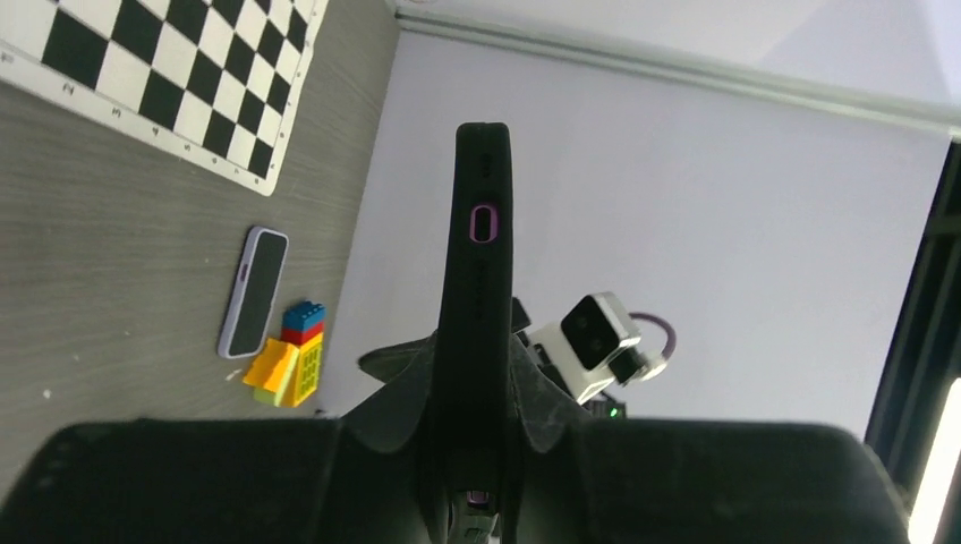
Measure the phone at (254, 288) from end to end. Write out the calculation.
Actual size: about 15.1 cm
Edge pixels: (237, 357), (269, 229)
Size in the image = sqrt((269 - 237)^2 + (357 - 229)^2) = 132 px
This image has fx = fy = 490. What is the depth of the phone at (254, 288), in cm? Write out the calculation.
Distance from the camera = focal length * actual size / size in the image = 490 * 15.1 / 132 = 56.1 cm
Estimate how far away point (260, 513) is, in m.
0.030
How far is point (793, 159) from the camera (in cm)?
80.7
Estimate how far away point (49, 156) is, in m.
0.311
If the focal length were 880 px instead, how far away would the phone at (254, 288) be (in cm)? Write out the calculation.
Distance from the camera = focal length * actual size / size in the image = 880 * 15.1 / 132 = 100.7 cm
